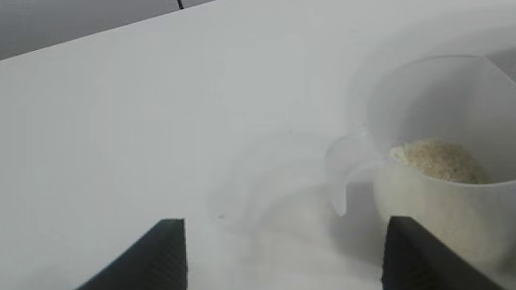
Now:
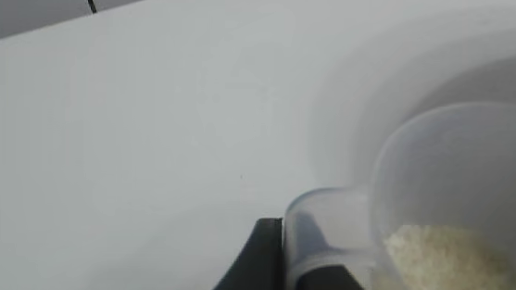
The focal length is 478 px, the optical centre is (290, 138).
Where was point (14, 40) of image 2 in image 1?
[120, 27]
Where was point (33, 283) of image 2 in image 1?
[145, 196]
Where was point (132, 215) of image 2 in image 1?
[210, 156]
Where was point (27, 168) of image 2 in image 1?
[136, 121]
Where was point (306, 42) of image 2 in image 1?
[347, 30]
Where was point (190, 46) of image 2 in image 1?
[254, 33]
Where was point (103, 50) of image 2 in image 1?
[187, 35]
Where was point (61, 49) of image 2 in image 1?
[156, 34]
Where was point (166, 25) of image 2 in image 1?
[236, 15]
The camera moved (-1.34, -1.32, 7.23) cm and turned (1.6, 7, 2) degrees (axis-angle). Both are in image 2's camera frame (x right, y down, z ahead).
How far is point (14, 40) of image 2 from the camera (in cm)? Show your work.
In image 1: (120, 27)
Lens distortion: small
Without the rotation = (120, 27) rotated by (-1.6, -7, -2) degrees = (48, 43)
Shift in x = 48 − 14 = 34 px
Pixels from centre = 48 − 290 = -242 px
Depth = (focal length × move right − pixels from centre × move ahead) / shift = (478 × (-1.34) − (-242) × 7.23) / 34 = (-640.52 − (-1749.66)) / 34 = 1109.14 / 34 = 32.6 cm
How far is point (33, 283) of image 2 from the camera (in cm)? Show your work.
In image 1: (145, 196)
Lens distortion: small
Without the rotation = (145, 196) rotated by (-1.6, -7, -2) degrees = (80, 219)
Shift in y = 219 − 283 = -64 px
Pixels from centre = 219 − 138 = 81 px
Depth = (focal length × move down − pixels from centre × move ahead) / shift = (478 × (-1.32) − 81 × 7.23) / (-64) = (-630.96 − 585.63) / (-64) = -1216.59 / (-64) = 19.0 cm
